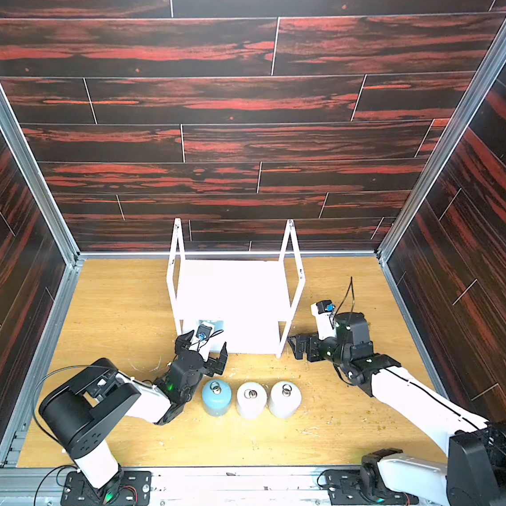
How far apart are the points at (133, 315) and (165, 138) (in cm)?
55.3
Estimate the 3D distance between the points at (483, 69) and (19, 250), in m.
1.276
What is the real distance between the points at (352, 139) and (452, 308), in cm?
54.7
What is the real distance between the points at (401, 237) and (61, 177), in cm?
116.3
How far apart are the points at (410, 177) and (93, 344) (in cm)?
110.0
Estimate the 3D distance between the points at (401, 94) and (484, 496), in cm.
86.5
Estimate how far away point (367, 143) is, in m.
0.919
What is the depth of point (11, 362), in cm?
90.5
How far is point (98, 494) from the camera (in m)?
0.638
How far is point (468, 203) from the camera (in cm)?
84.3
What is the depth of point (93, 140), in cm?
90.5
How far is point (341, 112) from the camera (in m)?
0.846
